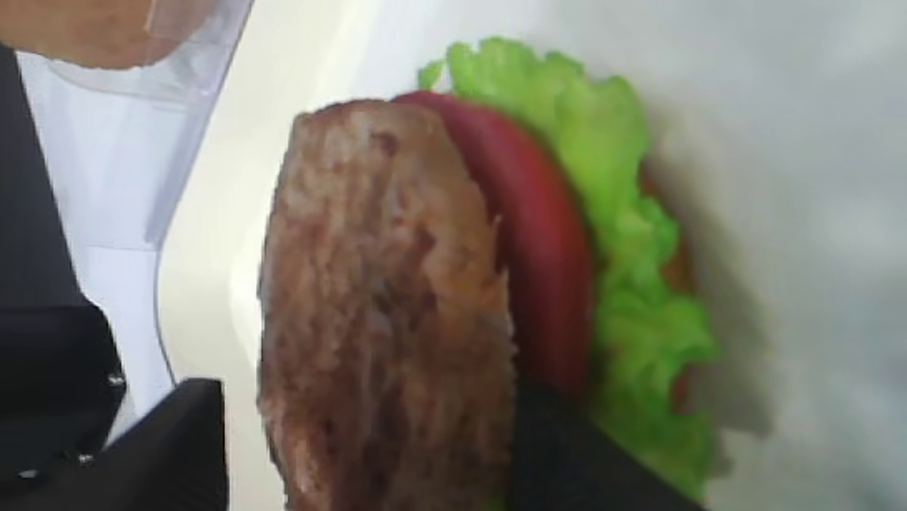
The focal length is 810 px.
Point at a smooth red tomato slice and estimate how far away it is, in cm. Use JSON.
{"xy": [541, 257], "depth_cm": 13.1}
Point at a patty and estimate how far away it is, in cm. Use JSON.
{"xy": [383, 433], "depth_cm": 12.7}
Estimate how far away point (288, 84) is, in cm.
24.7
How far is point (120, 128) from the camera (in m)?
0.402
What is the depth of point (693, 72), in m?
0.143
